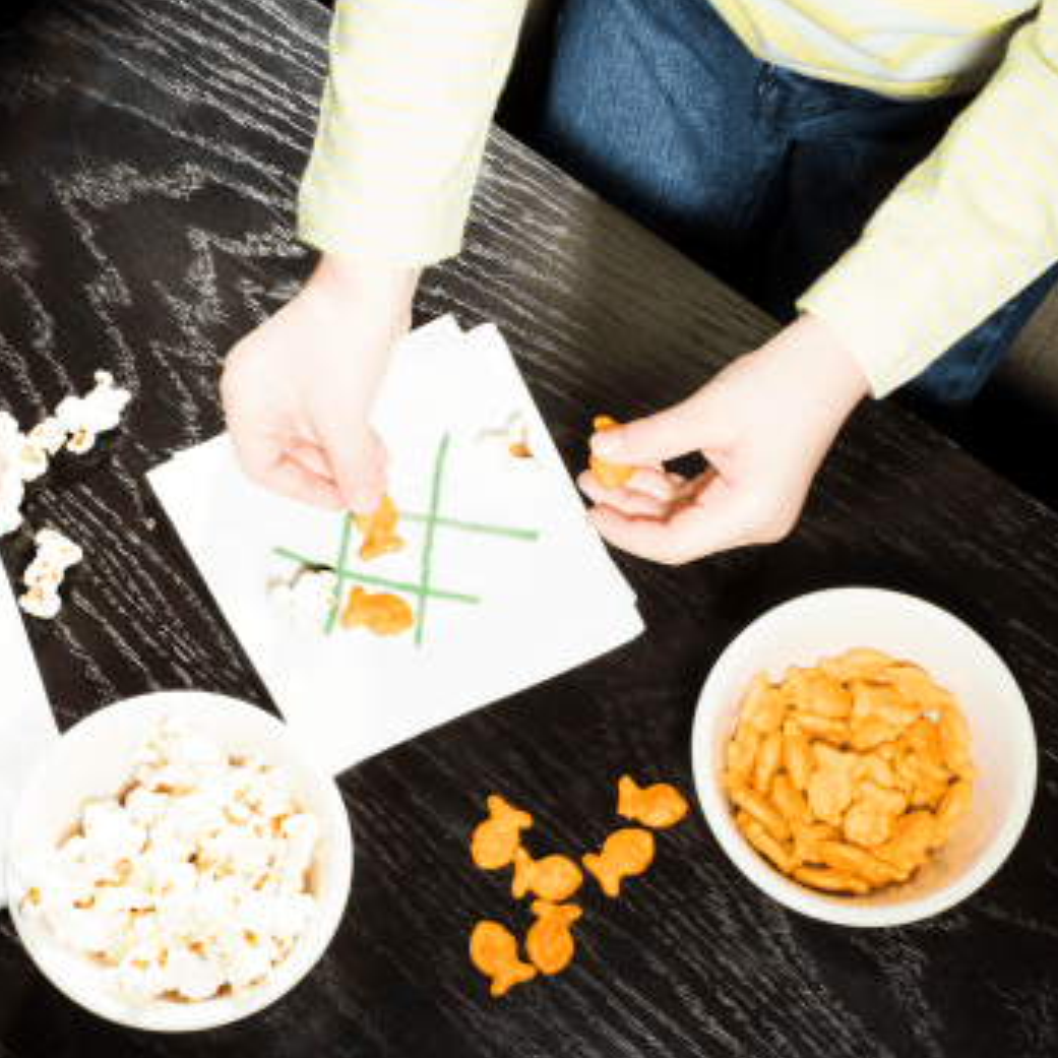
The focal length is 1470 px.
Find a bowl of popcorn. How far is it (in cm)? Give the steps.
Location: (178, 861)
Edge pixels: (22, 937), (336, 785)
Span in the image = √((336 − 22)² + (937 − 785)²) = 349 px
Physical span ≈ 11.3 cm
Distance from the camera = focal length × physical span / span in the image = 1470 × 11.3 / 349 = 47.6 cm
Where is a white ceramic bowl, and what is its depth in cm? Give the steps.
Location: (114, 779)
Edge pixels: (68, 733), (300, 980)
Span in the image = √((300 − 68)² + (980 − 733)²) = 339 px
Physical span ≈ 10.9 cm
Distance from the camera = focal length × physical span / span in the image = 1470 × 10.9 / 339 = 47.3 cm
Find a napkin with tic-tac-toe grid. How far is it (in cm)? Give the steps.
Location: (449, 562)
Edge pixels: (224, 611), (583, 507)
Span in the image = √((583 − 224)² + (611 − 507)²) = 374 px
Physical span ≈ 13.2 cm
Distance from the camera = focal length × physical span / span in the image = 1470 × 13.2 / 374 = 51.9 cm
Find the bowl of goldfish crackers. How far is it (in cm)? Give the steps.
Location: (864, 757)
Edge pixels: (714, 669), (1013, 846)
Span in the image = √((1013 − 714)² + (846 − 669)²) = 347 px
Physical span ≈ 11.4 cm
Distance from the camera = focal length × physical span / span in the image = 1470 × 11.4 / 347 = 48.3 cm
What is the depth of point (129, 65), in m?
0.543
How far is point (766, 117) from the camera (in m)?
0.600
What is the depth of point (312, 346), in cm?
48.7
